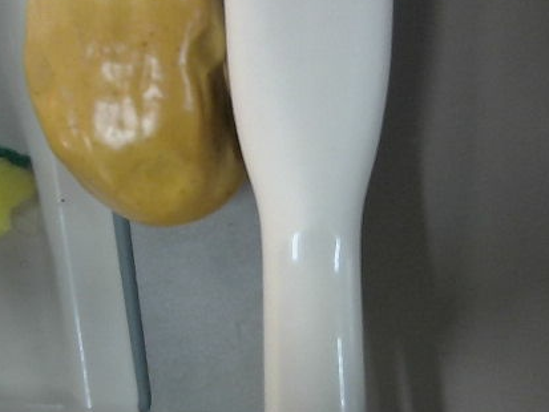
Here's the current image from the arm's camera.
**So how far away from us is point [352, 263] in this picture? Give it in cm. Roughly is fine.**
14 cm.

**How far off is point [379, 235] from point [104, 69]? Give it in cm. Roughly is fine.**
10 cm.

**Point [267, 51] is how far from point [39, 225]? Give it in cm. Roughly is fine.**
11 cm.

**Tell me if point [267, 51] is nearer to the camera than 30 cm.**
Yes.

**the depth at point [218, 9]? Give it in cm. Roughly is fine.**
15 cm.

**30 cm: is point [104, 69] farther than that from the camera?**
No.

